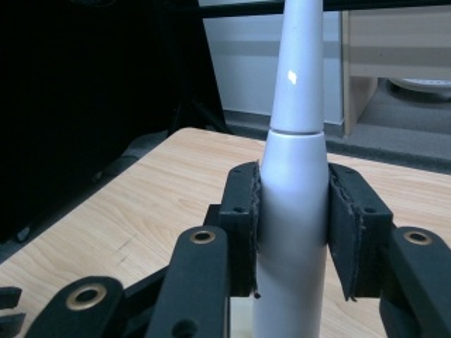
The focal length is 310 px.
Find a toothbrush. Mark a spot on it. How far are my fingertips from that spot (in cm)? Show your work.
Where the fingertips would meet: at (288, 186), depth ≈ 11.2 cm
Toothbrush: at (295, 183), depth ≈ 8.9 cm
Forward = object depth − fingertip depth = 8.9 − 11.2 = -2.3 cm
Right of the fingertips ≈ 0.0 cm
Down from the fingertips ≈ -0.2 cm
Total distance = √(forward² + right² + down²) = √((-2.3)² + 0.0² + (-0.2)²) = 2.3 cm
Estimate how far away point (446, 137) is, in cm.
139.8
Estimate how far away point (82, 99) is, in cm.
113.2
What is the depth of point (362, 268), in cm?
7.5
